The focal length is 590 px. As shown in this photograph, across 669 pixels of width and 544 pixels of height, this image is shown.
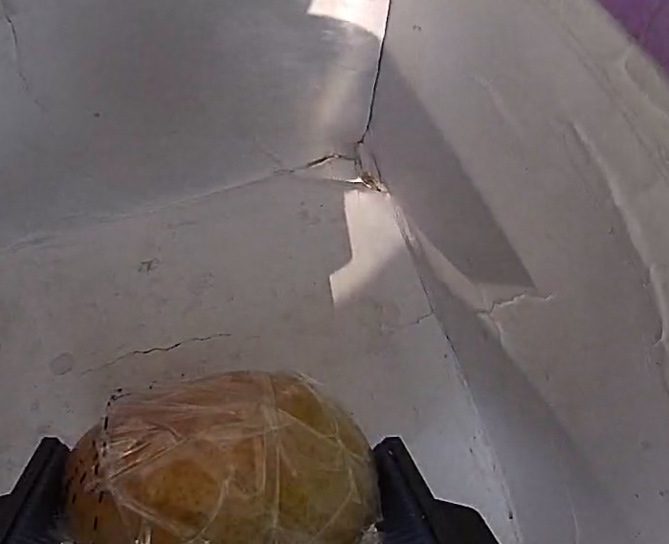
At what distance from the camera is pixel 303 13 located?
0.422 feet

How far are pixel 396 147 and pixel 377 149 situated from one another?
0.013m

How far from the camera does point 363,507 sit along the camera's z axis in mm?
93

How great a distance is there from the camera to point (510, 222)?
0.120 meters

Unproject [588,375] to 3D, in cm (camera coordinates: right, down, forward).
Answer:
(5.1, 1.9, 10.8)

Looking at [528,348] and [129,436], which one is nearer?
[129,436]

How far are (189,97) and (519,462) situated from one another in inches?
4.81

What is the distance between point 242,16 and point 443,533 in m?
0.114

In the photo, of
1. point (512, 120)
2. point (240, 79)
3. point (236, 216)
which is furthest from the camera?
point (236, 216)

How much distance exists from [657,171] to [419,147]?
0.244 ft

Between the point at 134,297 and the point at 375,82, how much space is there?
8.7 centimetres

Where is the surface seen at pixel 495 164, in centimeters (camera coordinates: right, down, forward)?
(3.4, -2.2, 11.9)

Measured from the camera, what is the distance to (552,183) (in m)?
0.104

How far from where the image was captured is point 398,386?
153 mm

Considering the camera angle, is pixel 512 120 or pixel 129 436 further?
pixel 512 120

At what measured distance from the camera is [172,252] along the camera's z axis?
160mm

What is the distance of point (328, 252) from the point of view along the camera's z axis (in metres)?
0.166

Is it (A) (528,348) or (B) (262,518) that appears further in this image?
(A) (528,348)

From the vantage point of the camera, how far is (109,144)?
0.144 m

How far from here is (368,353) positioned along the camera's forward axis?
0.510 feet

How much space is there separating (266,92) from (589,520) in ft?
0.421

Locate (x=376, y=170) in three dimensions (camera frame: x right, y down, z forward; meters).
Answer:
(0.013, -0.030, 0.174)

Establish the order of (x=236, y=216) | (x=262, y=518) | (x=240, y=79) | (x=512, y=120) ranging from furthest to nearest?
(x=236, y=216), (x=240, y=79), (x=512, y=120), (x=262, y=518)
